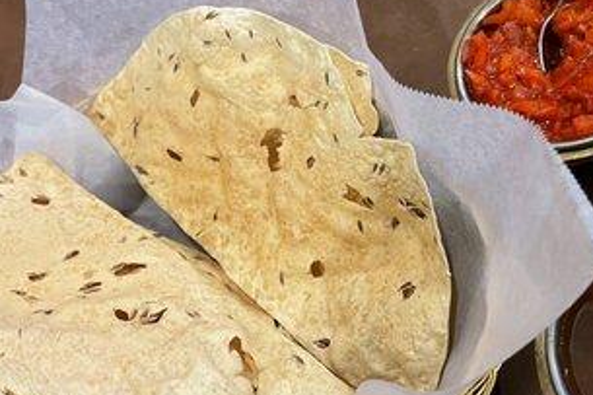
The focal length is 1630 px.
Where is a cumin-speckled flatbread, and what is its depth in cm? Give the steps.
Position in the image: (288, 187)
Edge pixels: (156, 28), (440, 370)
Size in pixels = √((440 - 156)² + (370 - 28)²) = 445 px
Physical size ≈ 15.9 cm
Distance from the camera = focal length × physical size / size in pixels = 1630 × 15.9 / 445 = 58.2 cm
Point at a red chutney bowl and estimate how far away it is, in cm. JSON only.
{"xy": [578, 86], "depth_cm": 62.9}
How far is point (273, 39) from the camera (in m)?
0.581
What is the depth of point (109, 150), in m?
0.632
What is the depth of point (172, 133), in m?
0.608
